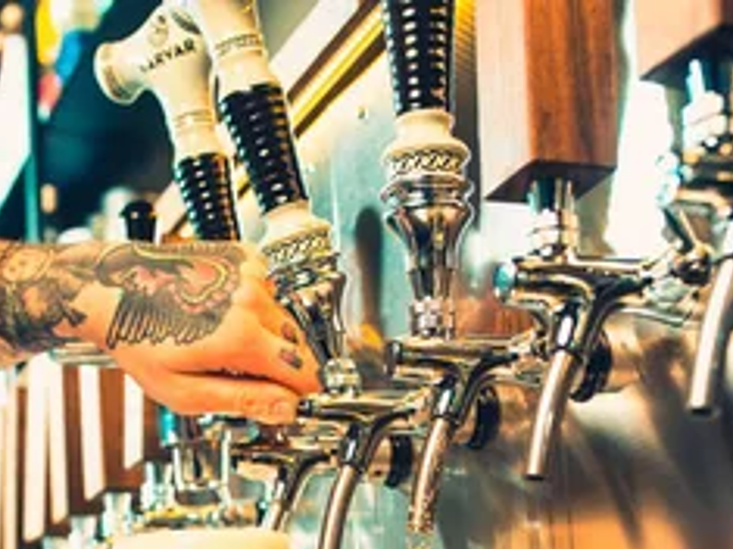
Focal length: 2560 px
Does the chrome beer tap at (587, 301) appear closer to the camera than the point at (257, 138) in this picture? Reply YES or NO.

YES

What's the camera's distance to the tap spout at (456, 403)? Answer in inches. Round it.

Somewhere near 48 in.

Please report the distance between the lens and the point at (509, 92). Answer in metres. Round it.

1.17 m or so.

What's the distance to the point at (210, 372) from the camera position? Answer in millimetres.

Depth: 1252 mm.

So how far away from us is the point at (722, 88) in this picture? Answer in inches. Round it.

Maybe 40 in.

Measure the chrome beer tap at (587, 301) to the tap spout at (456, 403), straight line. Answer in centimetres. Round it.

I get 12 cm.

